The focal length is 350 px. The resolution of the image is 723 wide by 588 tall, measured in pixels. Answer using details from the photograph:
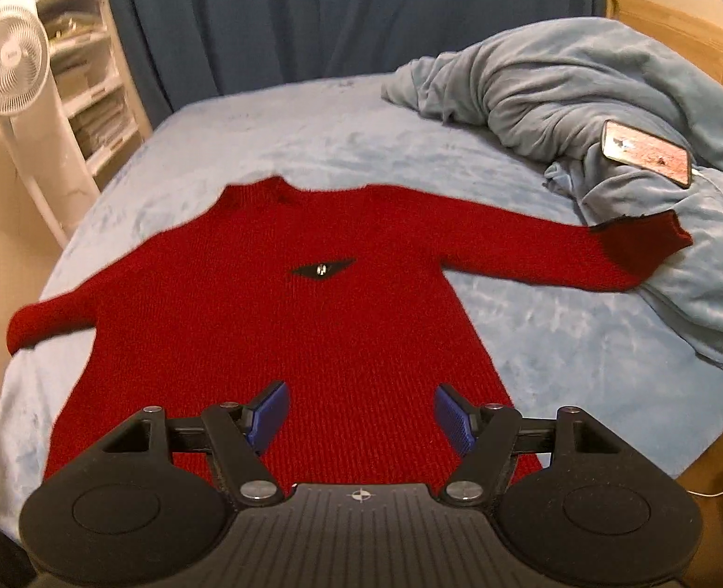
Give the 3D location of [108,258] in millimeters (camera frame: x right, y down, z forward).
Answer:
(-445, -67, 498)

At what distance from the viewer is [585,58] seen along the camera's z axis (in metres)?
0.434

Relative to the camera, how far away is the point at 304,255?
44.2cm

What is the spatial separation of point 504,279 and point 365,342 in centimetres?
19.9

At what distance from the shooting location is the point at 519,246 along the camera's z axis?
437 millimetres

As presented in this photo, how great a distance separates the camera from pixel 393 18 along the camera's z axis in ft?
3.419

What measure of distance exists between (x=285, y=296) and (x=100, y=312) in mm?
268

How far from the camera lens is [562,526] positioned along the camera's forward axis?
41mm

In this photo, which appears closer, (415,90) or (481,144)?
(481,144)

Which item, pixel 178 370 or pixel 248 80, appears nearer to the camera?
pixel 178 370

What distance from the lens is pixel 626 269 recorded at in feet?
1.274

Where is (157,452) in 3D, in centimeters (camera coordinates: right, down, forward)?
(-4.7, 3.6, 6.4)

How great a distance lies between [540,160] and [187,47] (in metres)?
1.314

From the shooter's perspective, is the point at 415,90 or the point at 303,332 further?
the point at 415,90

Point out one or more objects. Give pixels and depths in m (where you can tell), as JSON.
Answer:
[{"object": "light blue bed sheet", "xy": [346, 133], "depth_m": 0.786}, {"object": "white fan", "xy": [16, 58]}, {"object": "small black diamond emblem", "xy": [322, 269], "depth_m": 0.423}, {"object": "red knitted sweater", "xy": [291, 311], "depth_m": 0.380}, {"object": "phone", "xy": [648, 151]}, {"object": "rumpled blue duvet", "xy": [574, 96], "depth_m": 0.467}]

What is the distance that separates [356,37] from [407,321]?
1.270 meters

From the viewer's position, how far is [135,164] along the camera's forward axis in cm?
82.9

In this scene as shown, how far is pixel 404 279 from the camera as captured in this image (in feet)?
1.323
